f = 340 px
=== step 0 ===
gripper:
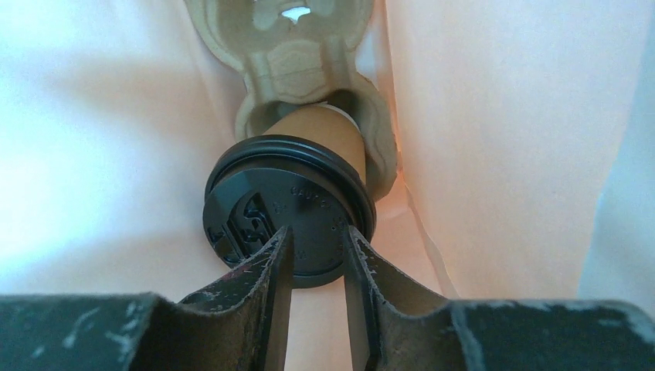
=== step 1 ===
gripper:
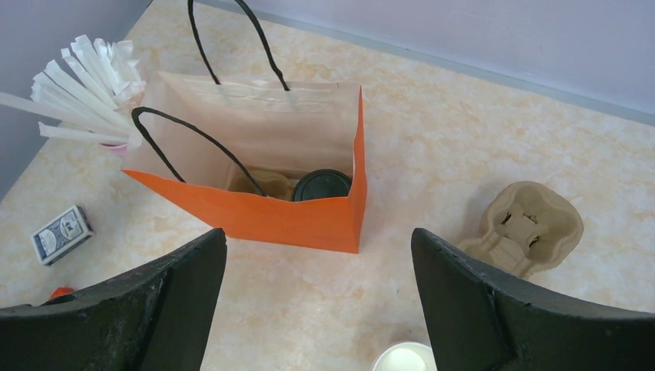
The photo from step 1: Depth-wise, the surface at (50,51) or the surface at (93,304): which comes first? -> It looks like the surface at (93,304) is nearer.
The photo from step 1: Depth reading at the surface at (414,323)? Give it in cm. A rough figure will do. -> Close to 47 cm.
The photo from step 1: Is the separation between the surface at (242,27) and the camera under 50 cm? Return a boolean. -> False
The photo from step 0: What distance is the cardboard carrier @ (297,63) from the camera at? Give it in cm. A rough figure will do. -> Maybe 24 cm.
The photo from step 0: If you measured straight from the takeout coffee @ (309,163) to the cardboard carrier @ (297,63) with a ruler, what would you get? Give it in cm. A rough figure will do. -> I'd say 11 cm.
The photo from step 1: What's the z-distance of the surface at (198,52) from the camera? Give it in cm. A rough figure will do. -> It's 69 cm away.
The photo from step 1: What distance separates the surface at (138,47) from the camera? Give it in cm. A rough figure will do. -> About 72 cm.
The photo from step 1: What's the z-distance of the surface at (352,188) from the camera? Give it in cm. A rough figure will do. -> That's 27 cm.
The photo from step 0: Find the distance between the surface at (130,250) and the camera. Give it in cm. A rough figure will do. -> Roughly 22 cm from the viewpoint.
